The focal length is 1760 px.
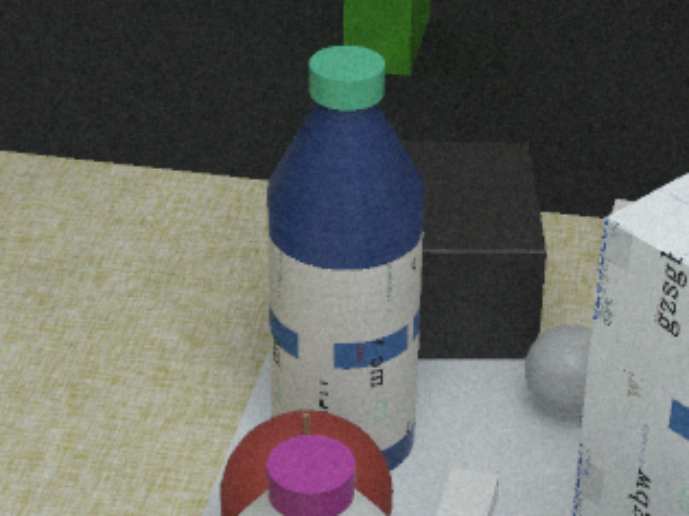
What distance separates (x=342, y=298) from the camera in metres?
0.723

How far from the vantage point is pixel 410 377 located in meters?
0.769

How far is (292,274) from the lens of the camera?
2.384ft

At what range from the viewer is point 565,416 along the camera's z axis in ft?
2.687

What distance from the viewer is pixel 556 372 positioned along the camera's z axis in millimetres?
794

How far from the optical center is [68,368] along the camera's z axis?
2.786 feet

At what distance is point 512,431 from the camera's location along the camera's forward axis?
2.657 feet

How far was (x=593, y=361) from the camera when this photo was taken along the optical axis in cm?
61.4

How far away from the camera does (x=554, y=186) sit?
2.549m

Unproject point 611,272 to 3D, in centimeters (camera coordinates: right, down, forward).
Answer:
(9.0, 0.5, 58.9)
